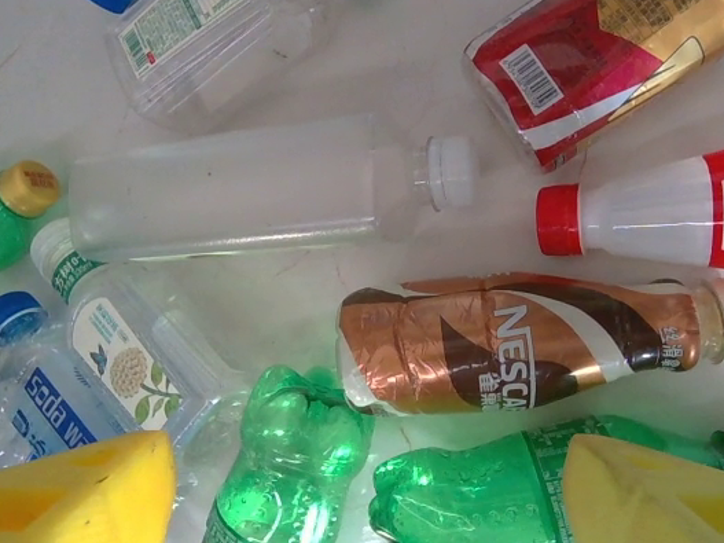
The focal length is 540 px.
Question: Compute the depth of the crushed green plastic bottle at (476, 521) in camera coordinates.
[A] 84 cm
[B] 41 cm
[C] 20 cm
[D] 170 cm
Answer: C

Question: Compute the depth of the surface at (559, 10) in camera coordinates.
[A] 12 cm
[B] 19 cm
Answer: B

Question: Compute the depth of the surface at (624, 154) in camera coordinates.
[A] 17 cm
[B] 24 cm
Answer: B

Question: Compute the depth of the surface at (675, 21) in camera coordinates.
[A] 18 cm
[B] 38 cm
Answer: A

